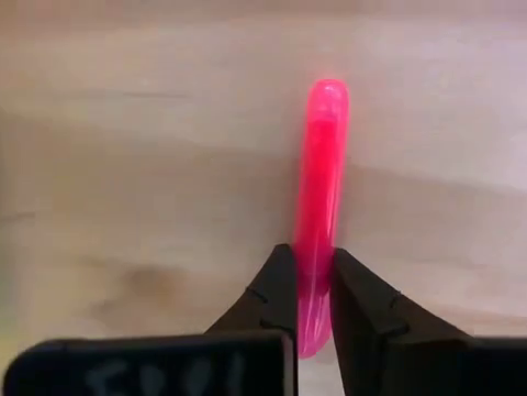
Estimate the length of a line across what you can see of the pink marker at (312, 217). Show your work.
Actual size ≈ 1.1 cm
Endpoints: (296, 216), (336, 220)
Size in pixels = √((336 − 296)² + (220 − 216)²) = 40 px
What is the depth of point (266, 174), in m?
0.098
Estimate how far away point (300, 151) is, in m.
0.095
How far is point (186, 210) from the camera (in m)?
0.105
